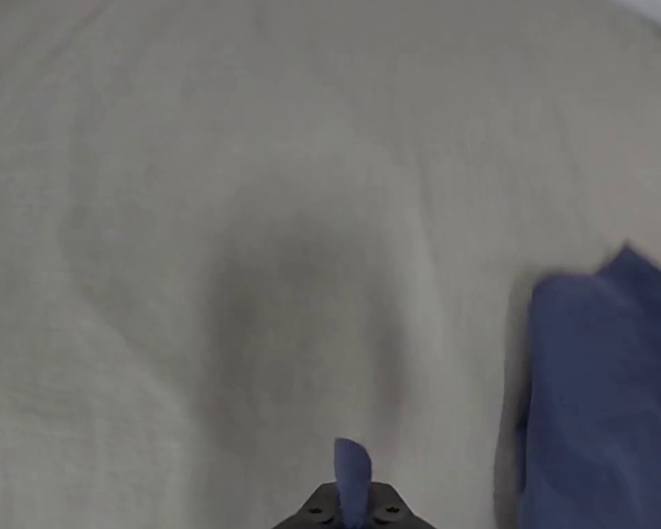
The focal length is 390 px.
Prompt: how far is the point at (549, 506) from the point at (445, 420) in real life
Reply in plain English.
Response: The 3D distance between the point at (445, 420) and the point at (549, 506) comes to 6.2 centimeters.

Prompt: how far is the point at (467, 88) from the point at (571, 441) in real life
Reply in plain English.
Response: The 3D distance between the point at (571, 441) and the point at (467, 88) comes to 25.8 centimeters.

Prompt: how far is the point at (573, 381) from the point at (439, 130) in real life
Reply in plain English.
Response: The 3D distance between the point at (439, 130) and the point at (573, 381) comes to 17.5 centimeters.

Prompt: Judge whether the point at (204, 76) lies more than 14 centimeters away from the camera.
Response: Yep.

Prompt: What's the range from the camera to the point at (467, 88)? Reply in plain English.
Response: The estimated depth of the point at (467, 88) from the camera is 27.5 centimeters.

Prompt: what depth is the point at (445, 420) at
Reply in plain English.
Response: Along the camera's viewing axis, the point at (445, 420) is 15.5 centimeters out.

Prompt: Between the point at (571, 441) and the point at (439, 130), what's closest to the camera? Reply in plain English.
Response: Of the point at (571, 441) and the point at (439, 130), the lower depth value goes to the point at (571, 441).

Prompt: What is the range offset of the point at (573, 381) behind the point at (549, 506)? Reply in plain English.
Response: Compared with the point at (549, 506), the point at (573, 381) is farther from the lens by 3.0 centimeters.

